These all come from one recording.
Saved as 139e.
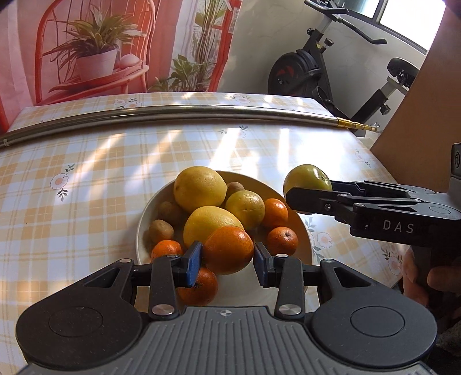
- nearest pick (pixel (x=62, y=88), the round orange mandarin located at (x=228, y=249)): the round orange mandarin located at (x=228, y=249)
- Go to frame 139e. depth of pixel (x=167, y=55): 0.688 m
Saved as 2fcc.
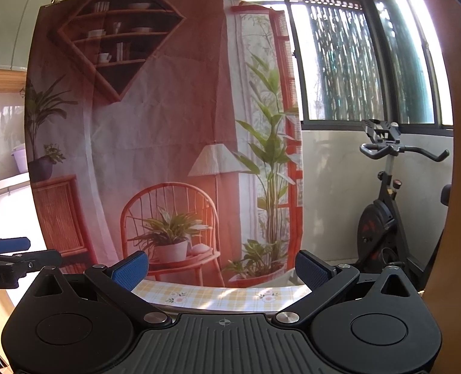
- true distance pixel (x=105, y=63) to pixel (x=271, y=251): 1.132 m
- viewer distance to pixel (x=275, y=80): 0.978 m
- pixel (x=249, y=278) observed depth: 1.076 m
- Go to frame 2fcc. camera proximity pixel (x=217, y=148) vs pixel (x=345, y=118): pixel (x=217, y=148)
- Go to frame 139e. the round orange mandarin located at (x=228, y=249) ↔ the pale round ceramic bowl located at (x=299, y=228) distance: 0.150 m
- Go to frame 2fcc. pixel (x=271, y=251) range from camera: 1.103 m
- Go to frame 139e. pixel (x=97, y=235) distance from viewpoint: 0.212 m
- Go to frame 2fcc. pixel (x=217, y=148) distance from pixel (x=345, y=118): 1.146 m
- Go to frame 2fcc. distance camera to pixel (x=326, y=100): 1.478 m
